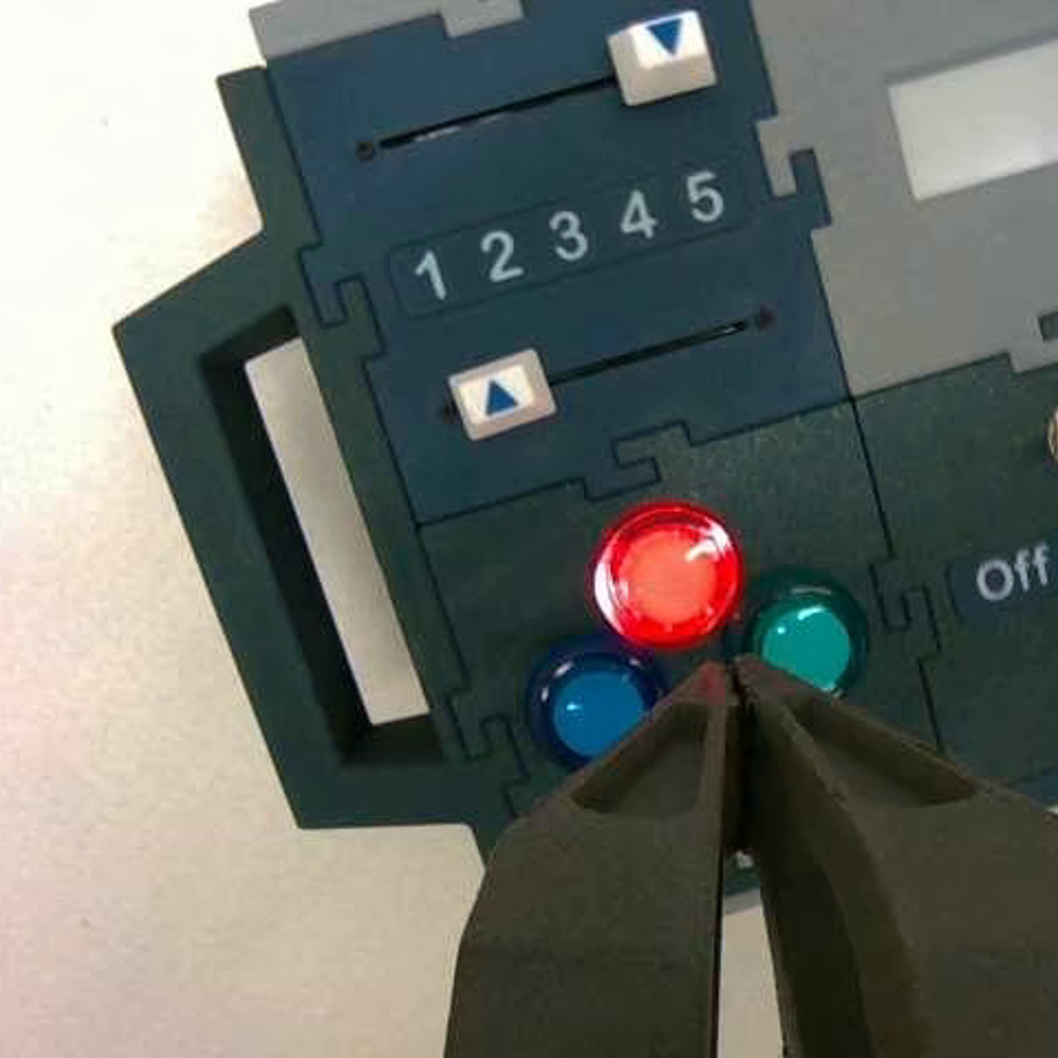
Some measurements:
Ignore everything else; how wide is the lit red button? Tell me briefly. The lit red button is roughly 1.3 in across.
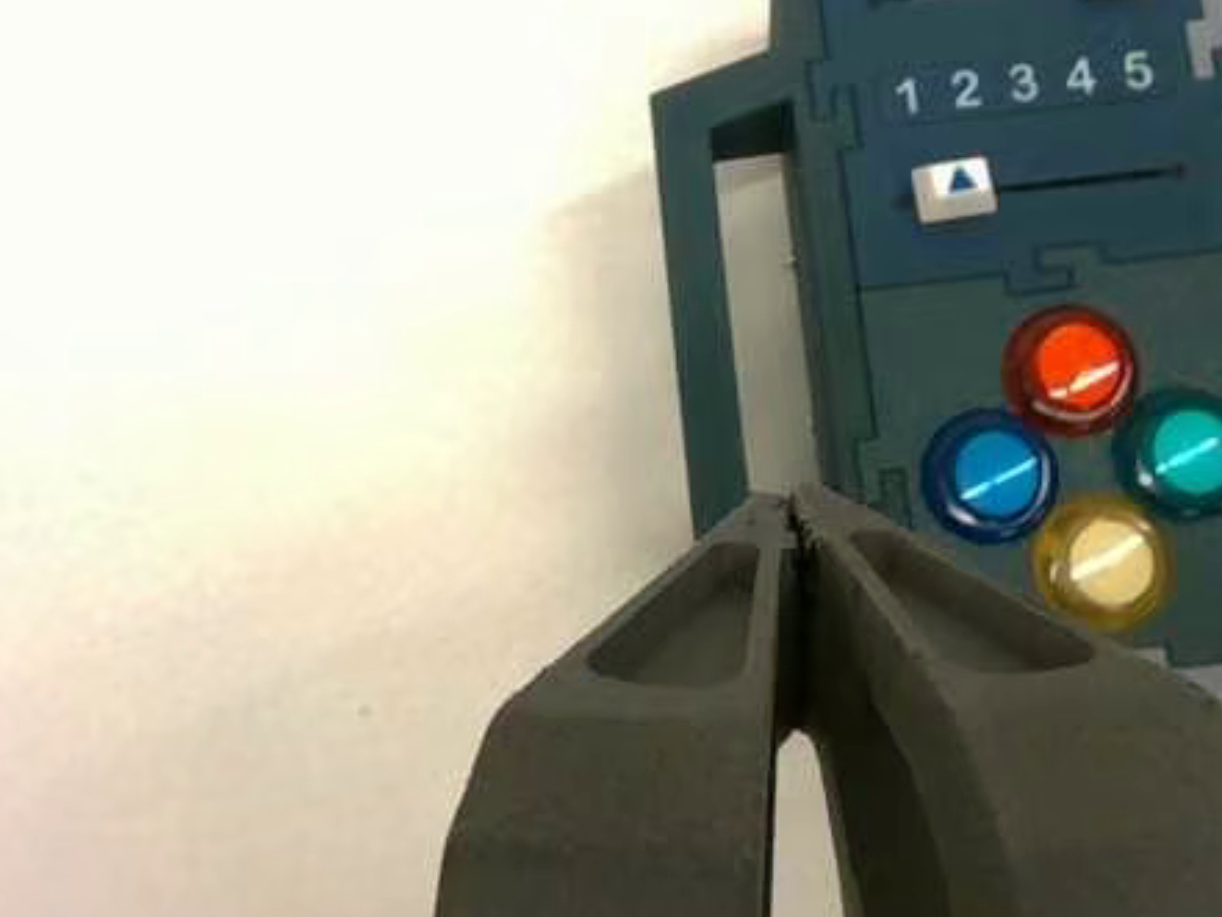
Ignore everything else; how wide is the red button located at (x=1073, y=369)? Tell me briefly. The red button located at (x=1073, y=369) is roughly 1.2 in across.
